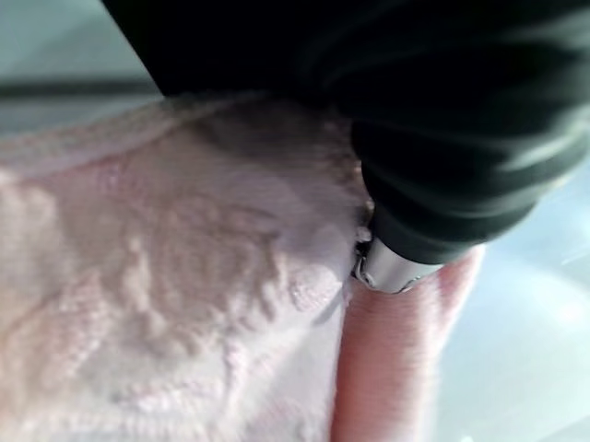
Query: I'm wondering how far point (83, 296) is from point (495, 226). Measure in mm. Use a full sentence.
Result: The real-world distance between point (495, 226) and point (83, 296) is approximately 153 millimeters.
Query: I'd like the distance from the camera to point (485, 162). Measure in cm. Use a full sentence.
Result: The z-distance from the camera to point (485, 162) is 6.2 centimeters.
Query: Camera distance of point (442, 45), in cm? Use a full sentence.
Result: In camera coordinates, point (442, 45) has a depth of 5.0 centimeters.
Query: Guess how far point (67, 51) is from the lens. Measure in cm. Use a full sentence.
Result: Looking through the camera, point (67, 51) is about 15.9 centimeters away.
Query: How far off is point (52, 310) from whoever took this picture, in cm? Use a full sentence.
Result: The distance between the lens and point (52, 310) is 11.8 centimeters.
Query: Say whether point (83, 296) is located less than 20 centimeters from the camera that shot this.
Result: yes
